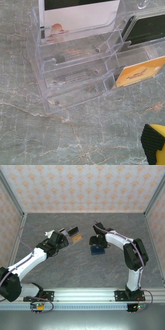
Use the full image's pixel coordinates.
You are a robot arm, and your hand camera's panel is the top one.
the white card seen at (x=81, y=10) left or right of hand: Right
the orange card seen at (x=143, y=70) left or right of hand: Right
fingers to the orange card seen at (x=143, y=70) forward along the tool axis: 15.0 centimeters
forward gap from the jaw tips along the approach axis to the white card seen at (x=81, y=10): 11.0 centimeters
